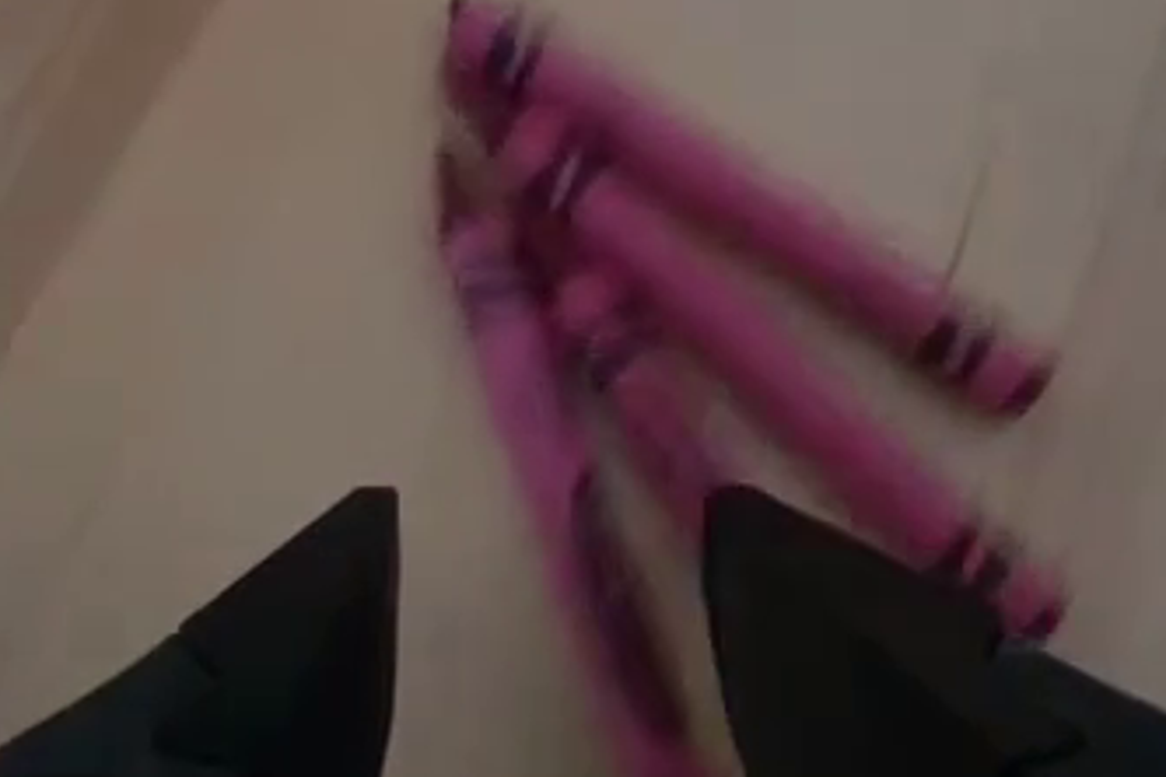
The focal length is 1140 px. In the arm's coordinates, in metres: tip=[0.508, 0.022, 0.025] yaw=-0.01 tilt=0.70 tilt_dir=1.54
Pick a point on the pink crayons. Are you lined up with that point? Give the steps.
Pink crayons: pixel (744, 341)
Going straight down, the gripper lands at: (561, 569)
Offset right in the image ≈ 0.021 m
Offset up in the image ≈ 0.024 m
Image right, in the arm's axes = (cos(yaw), sin(yaw)) = (cos(-0.01), sin(-0.01)) = (1.000, -0.010)
Image up, in the arm's axes = (-sin(yaw), cos(yaw)) = (0.010, 1.000)
Move = offset right × image right + offset up × image up = 0.021 × (1.000, -0.010) + 0.024 × (0.010, 1.000) = (0.021, 0.024) m
New position = tip + move = (0.508, 0.022) + (0.021, 0.024) = (0.529, 0.046) m
Length of the move = √(0.021² + 0.024²) = 0.032 m
Lined up (within 0.02 m)? 0.032 ≥ 0.02, so no
